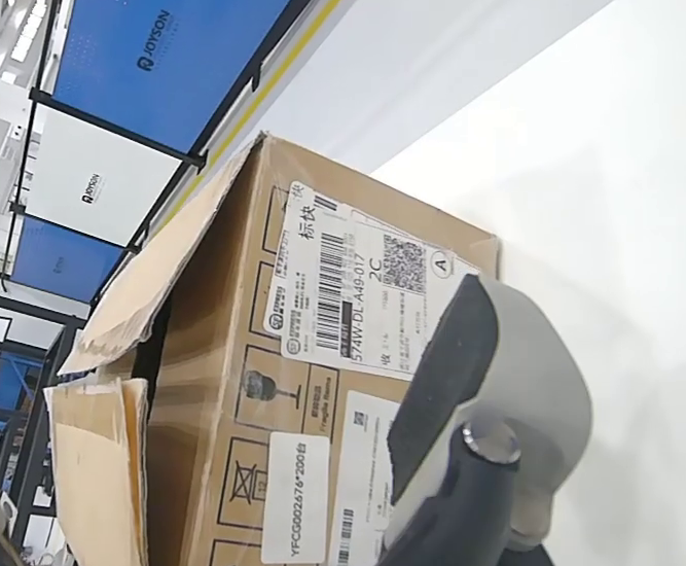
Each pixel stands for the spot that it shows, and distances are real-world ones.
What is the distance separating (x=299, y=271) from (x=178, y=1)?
251.3cm

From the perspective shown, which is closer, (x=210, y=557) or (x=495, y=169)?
(x=210, y=557)

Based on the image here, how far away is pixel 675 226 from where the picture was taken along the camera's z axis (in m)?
0.251

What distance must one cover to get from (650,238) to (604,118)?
0.075 meters

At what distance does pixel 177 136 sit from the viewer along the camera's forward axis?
3.030 metres

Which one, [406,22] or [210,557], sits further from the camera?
[406,22]

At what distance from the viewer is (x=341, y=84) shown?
6.274ft

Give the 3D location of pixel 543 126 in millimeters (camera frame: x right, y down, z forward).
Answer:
(118, -91, 325)

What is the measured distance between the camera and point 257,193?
0.733 ft

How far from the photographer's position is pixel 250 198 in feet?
0.733

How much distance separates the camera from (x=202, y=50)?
248.5 centimetres

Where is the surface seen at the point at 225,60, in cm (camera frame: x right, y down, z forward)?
(-62.5, -117.7, 256.1)

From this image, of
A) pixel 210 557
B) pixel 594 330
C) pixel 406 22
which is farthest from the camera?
pixel 406 22

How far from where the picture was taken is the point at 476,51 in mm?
1366

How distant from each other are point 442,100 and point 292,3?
52.97 inches

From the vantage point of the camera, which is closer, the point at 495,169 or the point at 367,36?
the point at 495,169

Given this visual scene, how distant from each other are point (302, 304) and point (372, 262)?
0.155 feet

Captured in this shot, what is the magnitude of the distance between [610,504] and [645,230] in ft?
0.404

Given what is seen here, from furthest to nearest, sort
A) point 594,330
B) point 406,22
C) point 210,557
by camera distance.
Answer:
point 406,22 → point 594,330 → point 210,557

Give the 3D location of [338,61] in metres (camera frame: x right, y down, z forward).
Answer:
(-0.016, -0.861, 1.983)

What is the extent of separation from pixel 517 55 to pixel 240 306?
126.1 cm

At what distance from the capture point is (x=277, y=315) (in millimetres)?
216

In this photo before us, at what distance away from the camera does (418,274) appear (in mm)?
270
